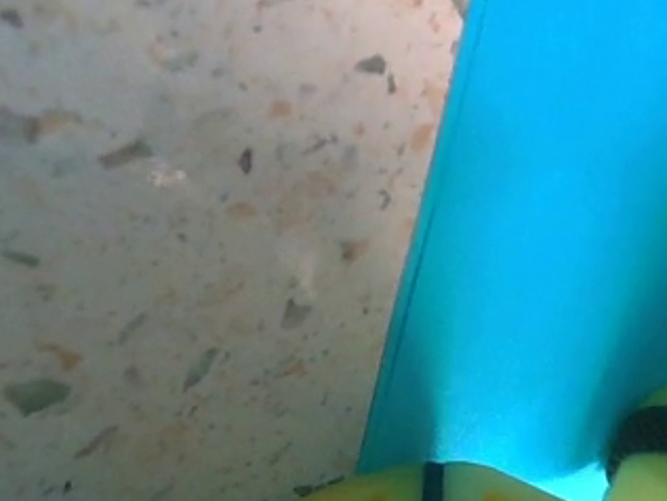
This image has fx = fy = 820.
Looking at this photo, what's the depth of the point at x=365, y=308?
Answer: Relative to the camera, the point at x=365, y=308 sits at a depth of 76 mm.
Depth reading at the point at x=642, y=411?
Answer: Seen from the camera, the point at x=642, y=411 lies at a depth of 116 mm.
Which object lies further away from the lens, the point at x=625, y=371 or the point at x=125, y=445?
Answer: Checking the point at x=625, y=371 against the point at x=125, y=445, the farther from the camera turns out to be the point at x=625, y=371.
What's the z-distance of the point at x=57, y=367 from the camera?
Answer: The estimated depth of the point at x=57, y=367 from the camera is 58 mm.
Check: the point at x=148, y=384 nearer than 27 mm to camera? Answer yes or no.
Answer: No.
